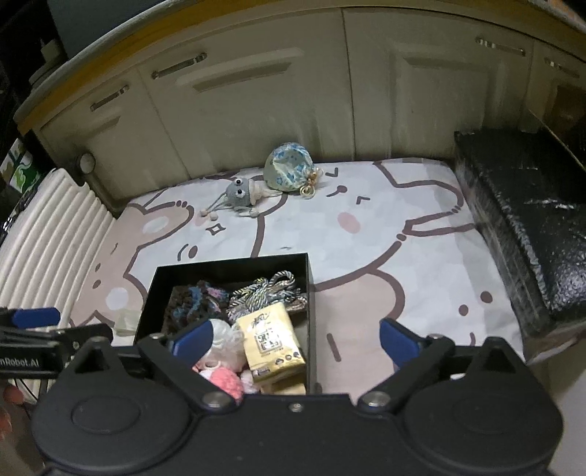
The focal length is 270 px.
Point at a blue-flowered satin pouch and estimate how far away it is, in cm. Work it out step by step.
Pixel: (289, 169)
Edge pixels: (286, 192), (298, 143)
Apparent size = sqrt((298 - 286)**2 + (192 - 143)**2) = 50 px
Real size ~ 8.7 cm
Depth = focal length * real size / apparent size = 270 * 8.7 / 50 = 47.0 cm
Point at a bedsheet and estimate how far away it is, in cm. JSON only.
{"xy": [391, 240], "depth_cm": 36.8}
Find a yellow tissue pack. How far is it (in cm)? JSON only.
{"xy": [271, 344], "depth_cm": 24.8}
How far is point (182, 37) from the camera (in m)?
0.283
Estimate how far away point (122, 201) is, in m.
0.578
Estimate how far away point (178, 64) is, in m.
0.328
